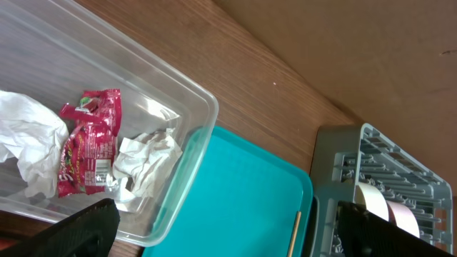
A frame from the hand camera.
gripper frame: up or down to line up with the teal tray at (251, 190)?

down

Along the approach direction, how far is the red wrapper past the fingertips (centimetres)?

17.3

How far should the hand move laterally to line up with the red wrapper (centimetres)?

left by 17.3

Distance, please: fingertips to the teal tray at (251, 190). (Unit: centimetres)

34.6

